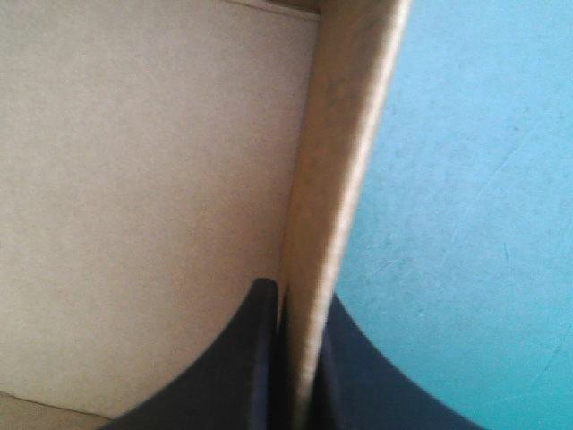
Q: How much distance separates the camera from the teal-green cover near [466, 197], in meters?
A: 0.190 meters
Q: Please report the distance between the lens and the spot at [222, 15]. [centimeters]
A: 16.5 centimeters
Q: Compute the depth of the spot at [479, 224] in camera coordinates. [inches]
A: 7.6 inches
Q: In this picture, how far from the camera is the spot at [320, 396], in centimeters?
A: 7.7 centimeters
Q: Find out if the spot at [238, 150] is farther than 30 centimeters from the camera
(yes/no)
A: No
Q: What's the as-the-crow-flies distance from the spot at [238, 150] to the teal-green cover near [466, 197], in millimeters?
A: 99 millimeters
